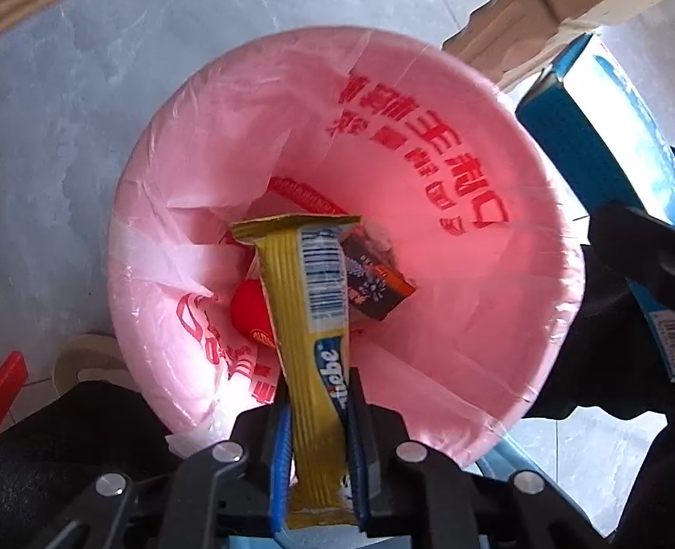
* **the spot at pixel [92, 306] distance from viewpoint:** 15.5 inches
* **distance camera to the spot at pixel [553, 205]:** 8.1 inches
* **far object the spot at pixel [263, 187] vs the spot at pixel [564, 148]:** the spot at pixel [263, 187]
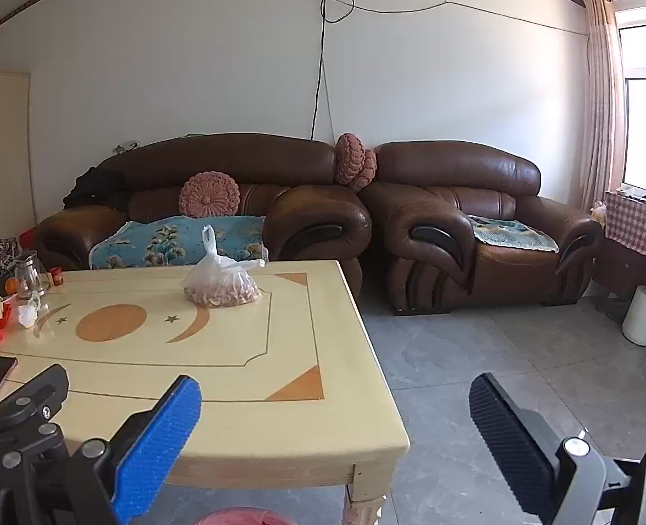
* **the spot at pixel [66, 188] distance from viewpoint:** 84.9 inches
* **distance camera to the spot at pixel [67, 249]:** 57.4 inches
* **far object the spot at pixel [364, 451] vs the spot at pixel [240, 239]:** the spot at pixel [240, 239]
